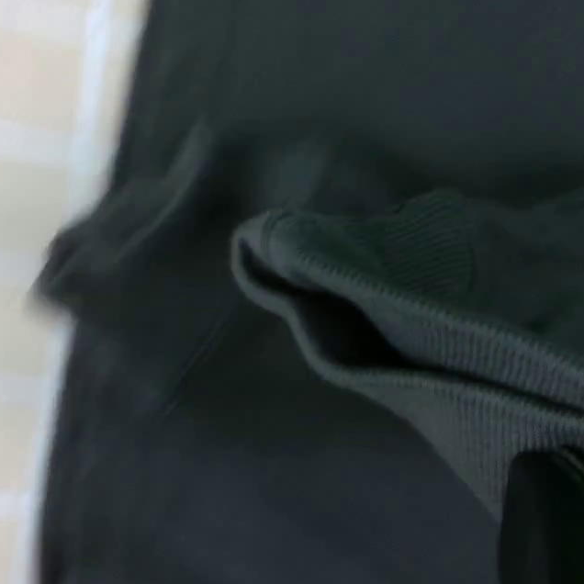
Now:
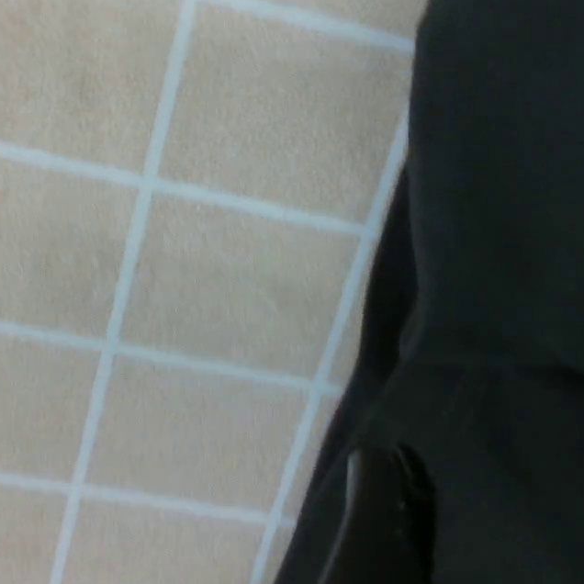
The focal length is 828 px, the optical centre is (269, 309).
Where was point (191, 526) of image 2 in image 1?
out of view
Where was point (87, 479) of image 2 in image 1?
out of view
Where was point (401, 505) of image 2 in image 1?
on the gripper
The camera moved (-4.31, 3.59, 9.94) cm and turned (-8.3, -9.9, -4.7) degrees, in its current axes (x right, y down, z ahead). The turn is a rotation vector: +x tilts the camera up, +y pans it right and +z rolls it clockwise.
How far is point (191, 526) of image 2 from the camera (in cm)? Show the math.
In image 1: out of view, so can't triangulate
Depth by eye ≈ 19.4 cm
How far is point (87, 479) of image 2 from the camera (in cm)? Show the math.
In image 1: out of view, so can't triangulate
Depth by eye ≈ 18.7 cm
